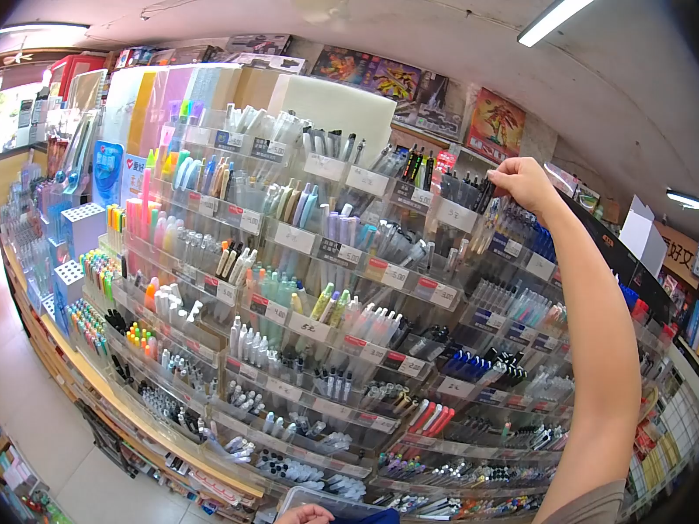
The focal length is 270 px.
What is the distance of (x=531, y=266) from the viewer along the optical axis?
0.35 meters

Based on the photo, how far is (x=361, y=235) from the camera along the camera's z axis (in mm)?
368

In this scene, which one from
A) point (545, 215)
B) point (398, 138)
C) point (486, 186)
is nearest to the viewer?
point (545, 215)

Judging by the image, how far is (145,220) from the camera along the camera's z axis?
0.36 meters

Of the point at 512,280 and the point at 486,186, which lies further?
the point at 512,280

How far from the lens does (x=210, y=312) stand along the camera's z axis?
0.39m

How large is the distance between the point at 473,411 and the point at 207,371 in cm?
47.6

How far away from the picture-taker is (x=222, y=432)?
0.38 meters

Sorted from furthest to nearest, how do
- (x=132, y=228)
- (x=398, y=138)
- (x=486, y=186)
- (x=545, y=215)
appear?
(x=398, y=138) > (x=132, y=228) > (x=486, y=186) > (x=545, y=215)

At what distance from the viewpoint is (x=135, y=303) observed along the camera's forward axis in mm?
367

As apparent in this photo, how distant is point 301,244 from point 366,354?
172mm

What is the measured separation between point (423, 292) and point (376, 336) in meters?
0.09

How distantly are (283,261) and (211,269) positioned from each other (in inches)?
4.47

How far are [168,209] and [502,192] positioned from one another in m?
0.56

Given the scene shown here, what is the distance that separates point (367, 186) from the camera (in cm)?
35.6

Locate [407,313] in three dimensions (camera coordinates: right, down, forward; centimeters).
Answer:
(8.4, 7.4, 37.4)

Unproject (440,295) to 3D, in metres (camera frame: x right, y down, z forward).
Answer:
(0.123, 0.045, 0.347)

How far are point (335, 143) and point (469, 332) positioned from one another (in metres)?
0.34

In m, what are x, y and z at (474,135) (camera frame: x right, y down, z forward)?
(0.860, -0.866, 1.553)

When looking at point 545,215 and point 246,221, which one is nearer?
point 545,215

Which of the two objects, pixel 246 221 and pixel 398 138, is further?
pixel 398 138

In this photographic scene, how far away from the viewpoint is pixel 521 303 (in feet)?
1.10

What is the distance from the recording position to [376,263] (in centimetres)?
34.6
